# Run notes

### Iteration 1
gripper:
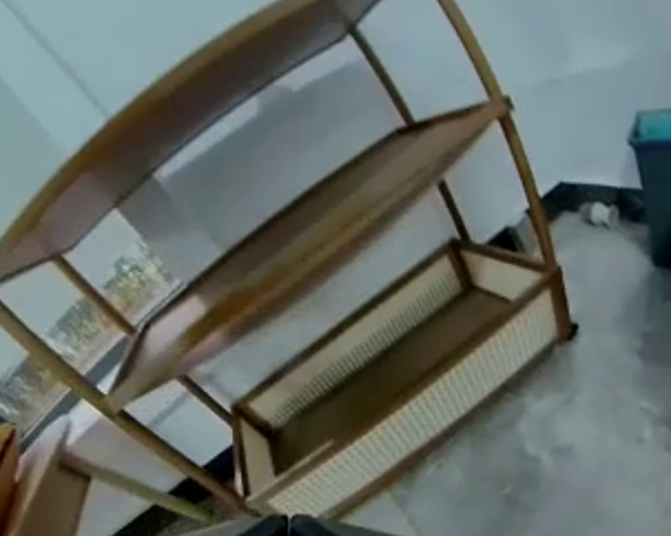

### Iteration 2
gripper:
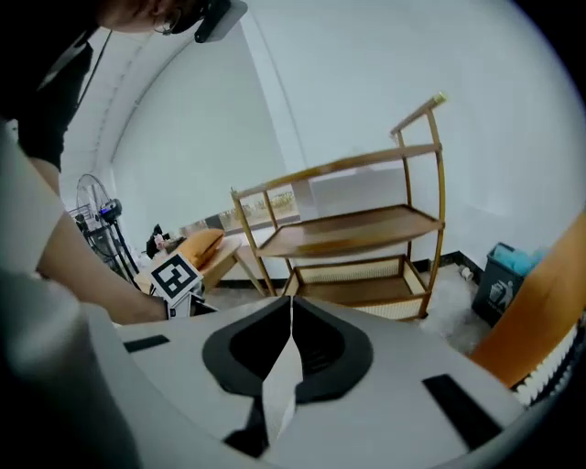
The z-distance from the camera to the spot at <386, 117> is 0.457 m.
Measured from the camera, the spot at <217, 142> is 0.821 m away.
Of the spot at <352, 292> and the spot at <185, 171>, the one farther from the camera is the spot at <185, 171>.
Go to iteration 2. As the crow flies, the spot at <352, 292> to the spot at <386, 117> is 0.859 m.
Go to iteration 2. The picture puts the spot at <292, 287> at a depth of 0.684 m.
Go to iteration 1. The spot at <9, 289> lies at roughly 0.595 m from the camera.
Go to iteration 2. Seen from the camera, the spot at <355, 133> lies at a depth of 0.530 m.
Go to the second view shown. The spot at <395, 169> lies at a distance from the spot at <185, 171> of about 1.478 m.
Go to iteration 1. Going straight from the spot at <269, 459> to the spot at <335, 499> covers 0.172 m.
